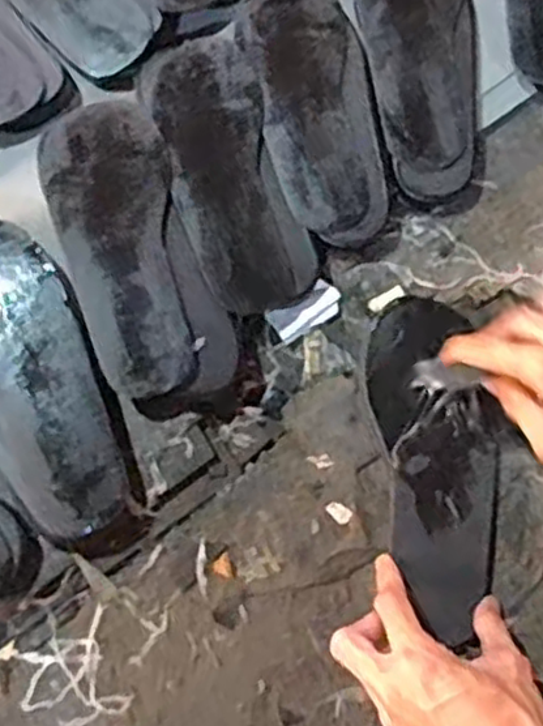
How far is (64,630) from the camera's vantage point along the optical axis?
22.05 inches

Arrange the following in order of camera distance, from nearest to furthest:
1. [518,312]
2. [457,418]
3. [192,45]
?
[518,312] < [457,418] < [192,45]

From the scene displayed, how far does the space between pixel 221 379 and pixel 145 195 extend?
14.6cm

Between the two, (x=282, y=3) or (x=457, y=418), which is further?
(x=282, y=3)

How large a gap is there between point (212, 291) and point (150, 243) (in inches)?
2.19

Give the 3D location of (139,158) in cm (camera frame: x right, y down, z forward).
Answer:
(-9.8, -15.1, 60.2)

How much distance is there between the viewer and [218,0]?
66.1cm

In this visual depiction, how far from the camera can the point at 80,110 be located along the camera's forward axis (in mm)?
617

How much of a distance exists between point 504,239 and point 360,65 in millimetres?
179

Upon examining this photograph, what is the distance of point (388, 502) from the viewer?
585mm

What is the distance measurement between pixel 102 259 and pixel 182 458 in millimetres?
149

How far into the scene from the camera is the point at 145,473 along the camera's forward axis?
571mm

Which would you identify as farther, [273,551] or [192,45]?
[192,45]

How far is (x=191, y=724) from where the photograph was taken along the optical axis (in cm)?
55.3

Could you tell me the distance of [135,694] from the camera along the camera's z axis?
553 mm

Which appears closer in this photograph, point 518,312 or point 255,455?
point 518,312

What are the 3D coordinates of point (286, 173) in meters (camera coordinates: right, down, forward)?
(0.011, -0.145, 0.621)

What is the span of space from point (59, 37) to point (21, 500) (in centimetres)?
36.4

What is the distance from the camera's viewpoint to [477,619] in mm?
543

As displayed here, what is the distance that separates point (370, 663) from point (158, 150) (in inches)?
14.95

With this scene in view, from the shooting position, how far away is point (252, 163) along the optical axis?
61.8cm

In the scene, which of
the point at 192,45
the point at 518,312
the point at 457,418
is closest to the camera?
the point at 518,312

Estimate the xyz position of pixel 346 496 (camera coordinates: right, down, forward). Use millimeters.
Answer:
(52, 93, 587)
